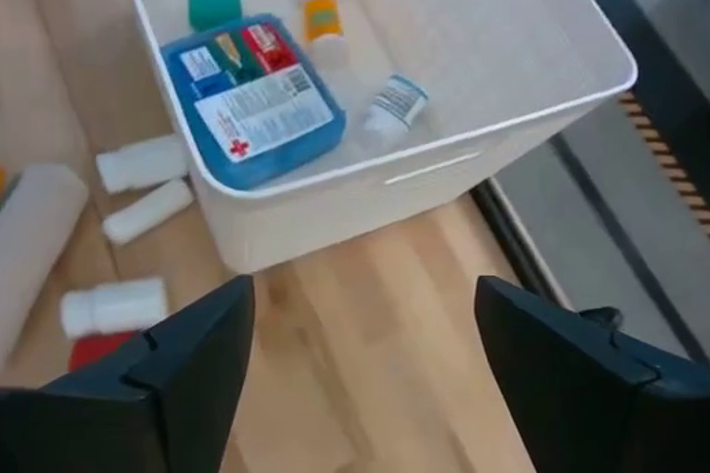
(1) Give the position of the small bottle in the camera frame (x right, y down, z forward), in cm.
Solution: (5.7, -12.5, 44.7)
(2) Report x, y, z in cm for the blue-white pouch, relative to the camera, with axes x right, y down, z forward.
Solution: (-7.8, -11.8, 40.4)
